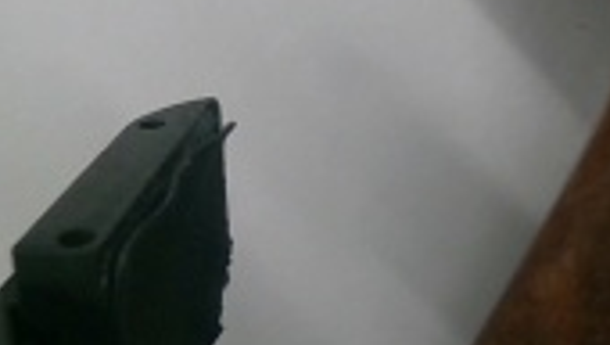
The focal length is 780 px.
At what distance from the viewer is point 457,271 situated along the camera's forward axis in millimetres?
142

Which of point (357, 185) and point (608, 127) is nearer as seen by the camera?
point (608, 127)

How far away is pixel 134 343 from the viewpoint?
73 millimetres

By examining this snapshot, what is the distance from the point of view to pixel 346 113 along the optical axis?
0.143 m

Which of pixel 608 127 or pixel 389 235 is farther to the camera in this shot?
pixel 389 235

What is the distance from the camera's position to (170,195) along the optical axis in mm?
81

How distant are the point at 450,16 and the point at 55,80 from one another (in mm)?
76

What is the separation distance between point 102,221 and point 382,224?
78mm

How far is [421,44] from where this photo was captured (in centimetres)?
13.9

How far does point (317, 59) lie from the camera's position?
0.471 feet

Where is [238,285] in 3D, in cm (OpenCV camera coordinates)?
(-1.2, 2.1, 15.1)

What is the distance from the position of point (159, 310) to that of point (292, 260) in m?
0.070

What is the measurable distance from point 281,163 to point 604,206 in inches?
2.81

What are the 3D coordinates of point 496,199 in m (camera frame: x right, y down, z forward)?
(0.035, 0.005, 0.139)

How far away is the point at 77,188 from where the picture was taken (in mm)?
79

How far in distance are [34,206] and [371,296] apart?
0.067m

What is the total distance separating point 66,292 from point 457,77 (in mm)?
88

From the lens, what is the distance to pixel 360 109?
0.468 feet

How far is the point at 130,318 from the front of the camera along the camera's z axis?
0.072 m

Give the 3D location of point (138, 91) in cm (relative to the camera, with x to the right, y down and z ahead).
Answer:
(-3.1, -1.5, 15.1)
